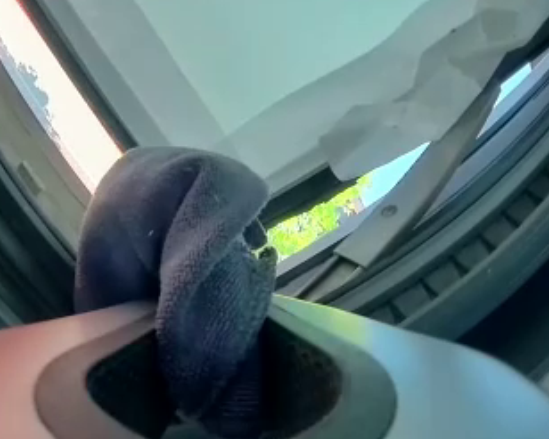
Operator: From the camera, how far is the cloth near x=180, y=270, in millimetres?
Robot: 77 mm.
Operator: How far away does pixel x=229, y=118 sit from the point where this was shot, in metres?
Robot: 0.242 m.
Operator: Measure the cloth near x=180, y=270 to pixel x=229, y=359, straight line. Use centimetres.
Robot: 3.0 cm.
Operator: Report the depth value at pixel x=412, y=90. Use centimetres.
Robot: 17.9 cm.
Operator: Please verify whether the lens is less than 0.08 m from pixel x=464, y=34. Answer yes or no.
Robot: No.
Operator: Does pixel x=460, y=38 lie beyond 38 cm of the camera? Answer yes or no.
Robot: No.
